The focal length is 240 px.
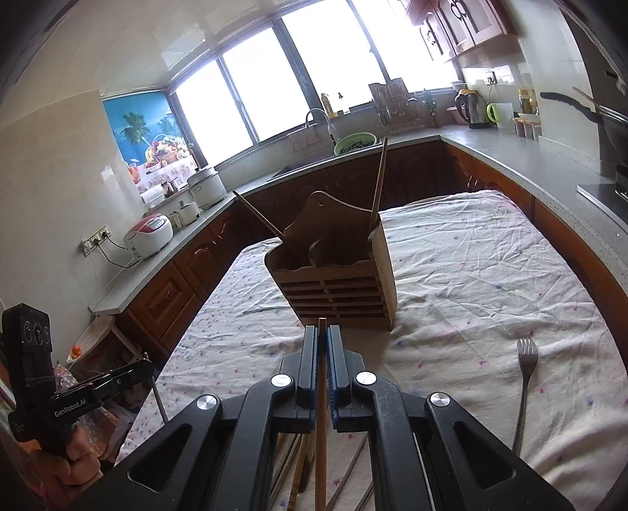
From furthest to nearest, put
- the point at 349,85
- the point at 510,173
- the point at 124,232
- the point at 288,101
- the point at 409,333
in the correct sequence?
the point at 288,101 → the point at 349,85 → the point at 124,232 → the point at 510,173 → the point at 409,333

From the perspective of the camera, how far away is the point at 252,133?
6.517 feet

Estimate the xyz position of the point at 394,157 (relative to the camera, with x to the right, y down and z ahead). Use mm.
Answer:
(431, -643, 1228)

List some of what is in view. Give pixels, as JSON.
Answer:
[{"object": "light wooden chopstick", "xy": [320, 424]}, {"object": "lone fork", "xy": [524, 388]}]

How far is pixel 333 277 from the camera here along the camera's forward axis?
0.288 meters

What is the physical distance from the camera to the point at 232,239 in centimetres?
156.7

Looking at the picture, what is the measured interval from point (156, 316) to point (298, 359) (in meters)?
1.154

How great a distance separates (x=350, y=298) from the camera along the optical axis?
30.5cm

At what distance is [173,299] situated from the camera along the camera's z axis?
106.2cm

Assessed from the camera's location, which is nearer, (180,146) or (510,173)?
(510,173)

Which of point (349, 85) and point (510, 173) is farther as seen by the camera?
point (349, 85)

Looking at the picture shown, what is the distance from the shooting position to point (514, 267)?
29.1 centimetres

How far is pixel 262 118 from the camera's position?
1.903 meters

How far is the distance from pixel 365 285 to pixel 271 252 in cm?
13.2

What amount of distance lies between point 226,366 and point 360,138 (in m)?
1.625

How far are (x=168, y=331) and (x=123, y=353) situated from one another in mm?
316

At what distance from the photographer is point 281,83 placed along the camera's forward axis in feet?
5.470

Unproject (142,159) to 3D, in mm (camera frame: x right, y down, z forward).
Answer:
(-1516, -946, 1507)
